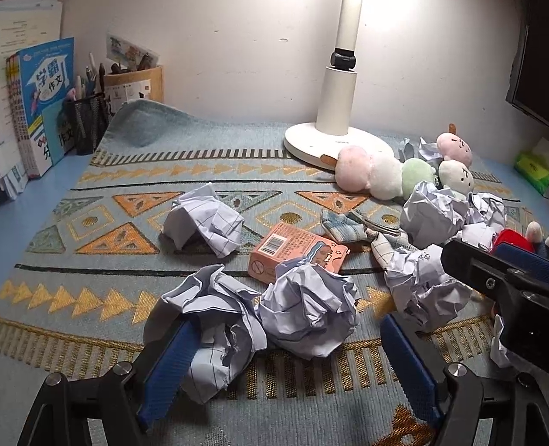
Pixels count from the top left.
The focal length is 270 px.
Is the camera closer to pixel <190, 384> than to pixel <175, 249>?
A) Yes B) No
A
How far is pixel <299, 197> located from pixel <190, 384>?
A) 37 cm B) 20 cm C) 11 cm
B
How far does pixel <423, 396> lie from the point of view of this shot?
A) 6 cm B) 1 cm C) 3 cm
A
